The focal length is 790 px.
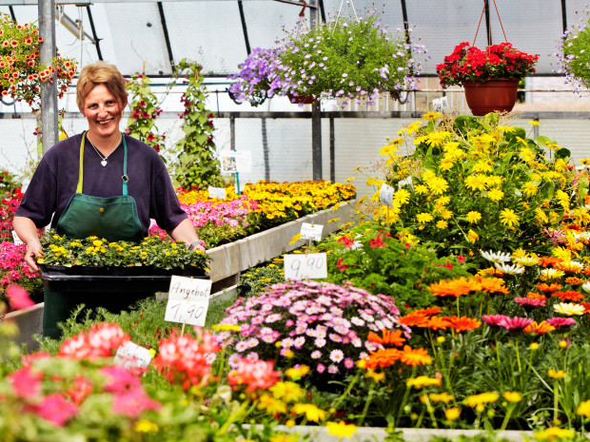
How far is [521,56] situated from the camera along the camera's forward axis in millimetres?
5497

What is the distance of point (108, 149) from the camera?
2862 mm

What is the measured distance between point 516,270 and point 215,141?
18.4 ft

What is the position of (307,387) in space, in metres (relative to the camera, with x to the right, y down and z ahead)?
(0.04, 0.46, 2.18)

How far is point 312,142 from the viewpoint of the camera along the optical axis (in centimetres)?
775

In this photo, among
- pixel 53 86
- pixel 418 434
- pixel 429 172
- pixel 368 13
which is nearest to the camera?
pixel 418 434

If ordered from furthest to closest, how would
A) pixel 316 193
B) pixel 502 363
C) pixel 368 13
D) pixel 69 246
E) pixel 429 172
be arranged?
pixel 368 13 > pixel 316 193 > pixel 429 172 > pixel 69 246 > pixel 502 363

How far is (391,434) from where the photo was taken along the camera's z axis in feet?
5.85

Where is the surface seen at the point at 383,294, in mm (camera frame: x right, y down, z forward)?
(288, 238, 2574)

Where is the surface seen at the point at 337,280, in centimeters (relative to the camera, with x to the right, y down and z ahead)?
(14, 20, 269)

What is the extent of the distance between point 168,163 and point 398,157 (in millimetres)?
3499

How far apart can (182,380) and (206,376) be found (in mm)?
52

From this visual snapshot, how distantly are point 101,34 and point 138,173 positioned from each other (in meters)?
7.32

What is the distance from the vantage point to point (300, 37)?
6.54 m

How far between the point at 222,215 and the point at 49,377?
3.74 m

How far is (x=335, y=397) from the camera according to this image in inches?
81.7

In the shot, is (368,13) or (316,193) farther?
(368,13)

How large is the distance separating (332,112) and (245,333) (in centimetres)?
593

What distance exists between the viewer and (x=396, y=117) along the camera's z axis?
7.77 m

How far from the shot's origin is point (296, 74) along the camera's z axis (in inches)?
252

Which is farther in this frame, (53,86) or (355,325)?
(53,86)

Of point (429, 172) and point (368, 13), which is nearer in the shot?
point (429, 172)

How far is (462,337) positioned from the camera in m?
2.17
